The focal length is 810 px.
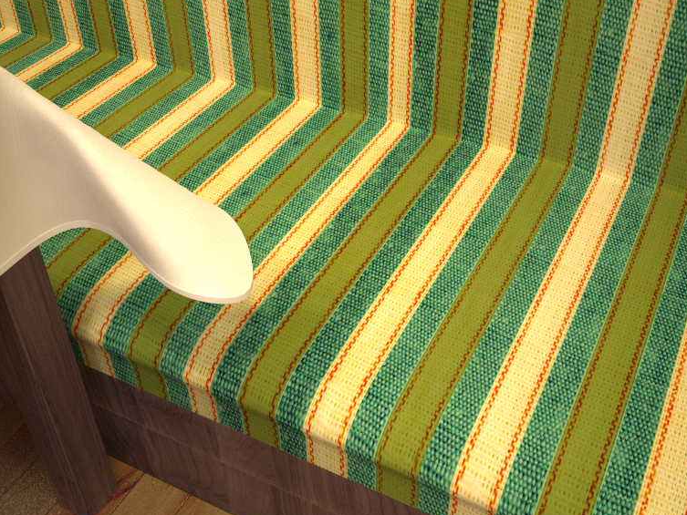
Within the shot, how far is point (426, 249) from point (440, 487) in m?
0.38

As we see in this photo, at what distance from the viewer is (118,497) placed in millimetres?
1281

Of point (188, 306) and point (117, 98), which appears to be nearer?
point (188, 306)

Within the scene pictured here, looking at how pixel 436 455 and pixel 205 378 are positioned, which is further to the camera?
pixel 205 378

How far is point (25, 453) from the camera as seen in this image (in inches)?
53.0

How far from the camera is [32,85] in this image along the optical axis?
5.26 feet

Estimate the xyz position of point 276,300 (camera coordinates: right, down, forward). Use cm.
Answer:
(-9, 6, 112)

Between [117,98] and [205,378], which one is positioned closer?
[205,378]

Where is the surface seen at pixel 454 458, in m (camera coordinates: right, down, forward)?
(0.13, 0.23, 0.94)

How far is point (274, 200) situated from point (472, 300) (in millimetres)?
371

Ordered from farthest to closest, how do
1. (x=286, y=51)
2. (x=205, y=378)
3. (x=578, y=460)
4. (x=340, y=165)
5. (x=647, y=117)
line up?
(x=286, y=51), (x=340, y=165), (x=647, y=117), (x=205, y=378), (x=578, y=460)

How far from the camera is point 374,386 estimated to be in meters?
1.00

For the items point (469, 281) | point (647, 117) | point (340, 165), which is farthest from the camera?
point (340, 165)

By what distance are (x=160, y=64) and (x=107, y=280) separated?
65 cm

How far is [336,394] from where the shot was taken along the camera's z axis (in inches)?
39.5

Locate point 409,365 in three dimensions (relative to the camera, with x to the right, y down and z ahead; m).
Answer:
(0.08, 0.14, 1.02)

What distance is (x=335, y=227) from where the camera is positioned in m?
1.24

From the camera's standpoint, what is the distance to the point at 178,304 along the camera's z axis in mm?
1119

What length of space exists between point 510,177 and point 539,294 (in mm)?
284

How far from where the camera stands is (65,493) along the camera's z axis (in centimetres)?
123

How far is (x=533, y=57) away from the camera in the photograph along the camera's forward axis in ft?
4.16

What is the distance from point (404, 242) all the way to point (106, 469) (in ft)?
1.89

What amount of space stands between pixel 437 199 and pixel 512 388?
395 millimetres
